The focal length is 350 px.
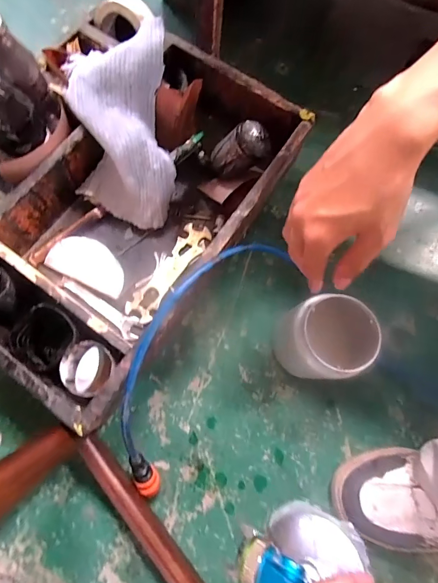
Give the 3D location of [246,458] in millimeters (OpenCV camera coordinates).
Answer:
(32, 206, 462)

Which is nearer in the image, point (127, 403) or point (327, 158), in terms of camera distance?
point (327, 158)

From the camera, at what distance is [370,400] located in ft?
1.63

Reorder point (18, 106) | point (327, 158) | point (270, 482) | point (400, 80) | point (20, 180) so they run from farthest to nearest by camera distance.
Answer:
point (270, 482) > point (20, 180) > point (18, 106) > point (327, 158) > point (400, 80)

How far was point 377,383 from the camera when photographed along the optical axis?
0.50 meters

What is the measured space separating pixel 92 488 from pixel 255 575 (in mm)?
263

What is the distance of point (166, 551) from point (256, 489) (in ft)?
0.41

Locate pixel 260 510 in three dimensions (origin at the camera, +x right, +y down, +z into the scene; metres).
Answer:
(0.047, 0.263, 0.456)

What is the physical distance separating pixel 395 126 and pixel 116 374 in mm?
321

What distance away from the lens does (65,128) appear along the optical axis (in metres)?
0.42

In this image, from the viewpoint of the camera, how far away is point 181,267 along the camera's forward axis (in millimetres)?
487

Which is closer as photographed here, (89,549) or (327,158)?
(327,158)

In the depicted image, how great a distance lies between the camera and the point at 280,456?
469mm

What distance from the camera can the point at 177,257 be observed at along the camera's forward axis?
1.606 ft

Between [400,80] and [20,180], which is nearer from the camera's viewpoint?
[400,80]

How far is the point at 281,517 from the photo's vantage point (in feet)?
1.12

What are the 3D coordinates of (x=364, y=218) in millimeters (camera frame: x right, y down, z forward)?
(106, -56, 263)

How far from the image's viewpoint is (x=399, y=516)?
42.0 centimetres

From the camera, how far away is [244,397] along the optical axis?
0.48 metres

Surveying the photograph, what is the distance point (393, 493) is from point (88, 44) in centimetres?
69.2

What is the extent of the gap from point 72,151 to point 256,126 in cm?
23.9

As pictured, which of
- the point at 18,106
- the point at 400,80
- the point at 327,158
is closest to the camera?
the point at 400,80

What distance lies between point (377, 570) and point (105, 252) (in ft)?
1.65
